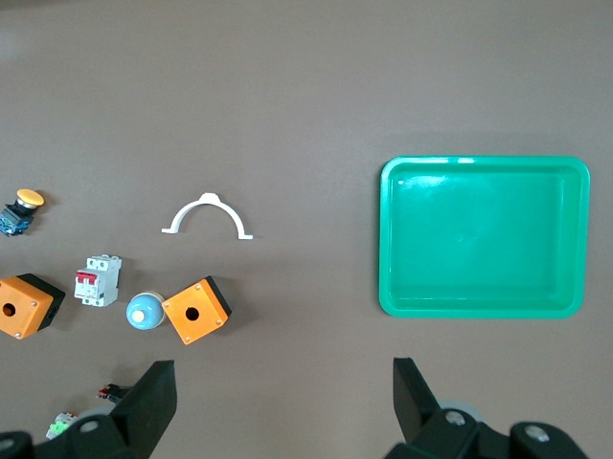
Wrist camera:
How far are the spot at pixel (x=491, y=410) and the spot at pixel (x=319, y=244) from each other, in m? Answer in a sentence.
The estimated distance from the spot at pixel (x=319, y=244) to the spot at pixel (x=491, y=410) is 0.421 m.
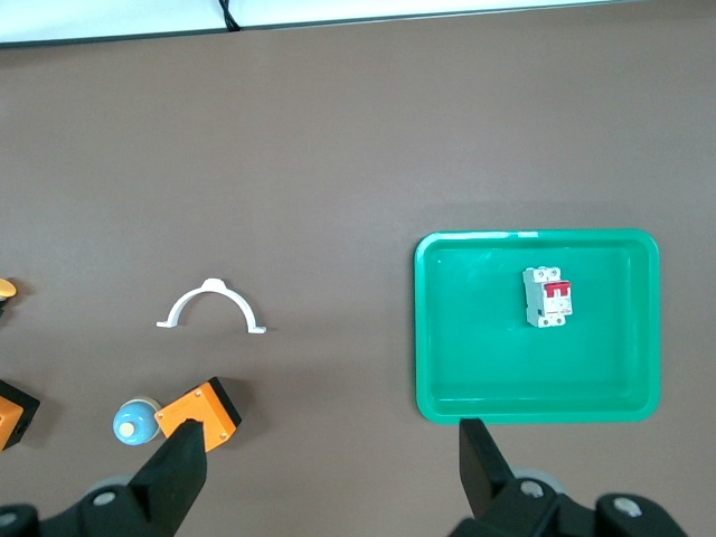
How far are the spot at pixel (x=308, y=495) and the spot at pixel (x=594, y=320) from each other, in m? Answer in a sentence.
The estimated distance from the spot at pixel (x=594, y=320) to the spot at pixel (x=308, y=495) is 0.481 m.
